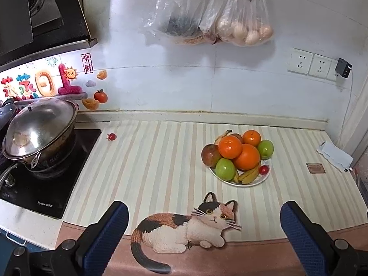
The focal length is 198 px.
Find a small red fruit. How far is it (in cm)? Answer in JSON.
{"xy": [263, 169], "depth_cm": 57.7}
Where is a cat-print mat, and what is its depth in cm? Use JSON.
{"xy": [189, 227], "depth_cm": 47.2}
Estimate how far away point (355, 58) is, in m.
0.567
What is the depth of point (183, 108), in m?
0.764
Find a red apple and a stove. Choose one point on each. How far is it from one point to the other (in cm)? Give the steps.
Red apple: at (211, 153), depth ≈ 55.1 cm
Stove: at (40, 182), depth ≈ 50.6 cm
Offset across the image ≈ 59.5 cm
Depth offset = 55.1 - 50.6 = 4.5 cm
Total distance = √(offset across the image² + depth offset²) = √(59.5² + 4.5²) = 59.7 cm
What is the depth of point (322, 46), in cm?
55.6
